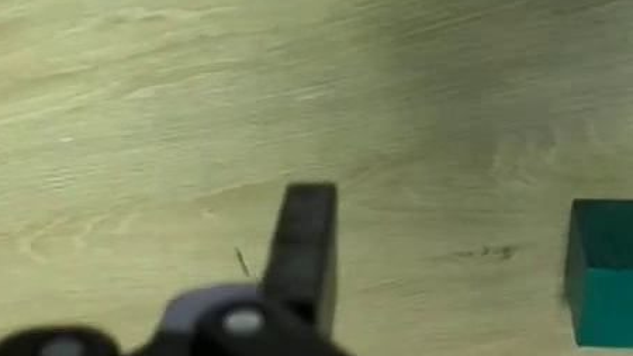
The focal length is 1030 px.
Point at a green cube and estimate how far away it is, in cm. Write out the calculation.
Pixel: (632, 266)
Edge pixels: (630, 348), (632, 200)
Span in pixels = sqrt((632 - 630)^2 + (348 - 200)^2) = 148 px
Actual span: about 7.0 cm
Distance = focal length * actual span / span in pixels = 1030 * 7.0 / 148 = 48.7 cm
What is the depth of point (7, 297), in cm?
53.2
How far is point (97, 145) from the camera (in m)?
0.480
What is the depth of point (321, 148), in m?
0.481
